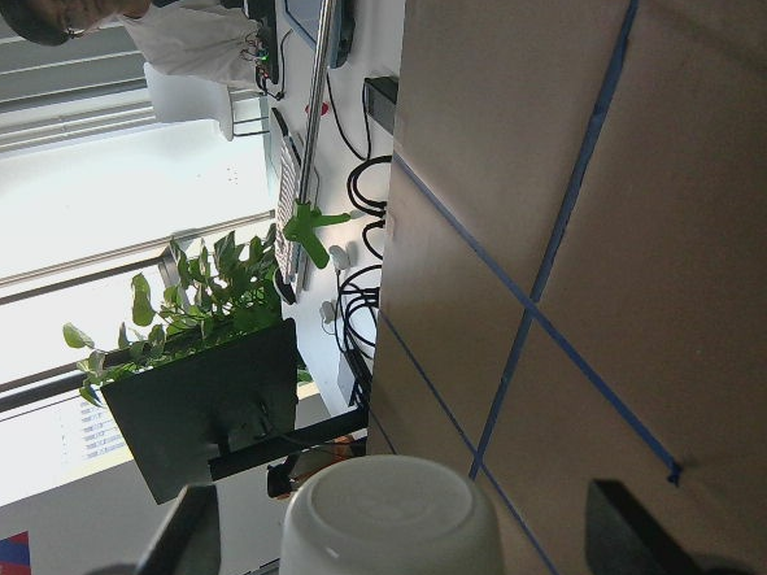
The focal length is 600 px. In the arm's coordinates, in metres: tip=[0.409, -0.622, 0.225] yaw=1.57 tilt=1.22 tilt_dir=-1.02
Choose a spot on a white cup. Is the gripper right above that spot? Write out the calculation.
White cup: pixel (375, 521)
Spot straight below the gripper: (398, 495)
Error right in the picture ≈ 0.004 m
Error up in the picture ≈ -0.002 m
Picture right, in the arm's axes = (cos(yaw), sin(yaw)) = (cos(1.57), sin(1.57)) = (0.001, 1.000)
Picture up, in the arm's axes = (-sin(yaw), cos(yaw)) = (-1.000, 0.001)
Move = error right * picture right + error up * picture up = 0.004 * (0.001, 1.000) + (-0.002) * (-1.000, 0.001) = (0.002, 0.004) m
Target = tip + move = (0.409, -0.622) + (0.002, 0.004) = (0.411, -0.618) m
Distance to move = sqrt(0.002^2 + 0.004^2) = 0.004 m
Lined up (within 0.02 m)? 0.004 < 0.02, so yes
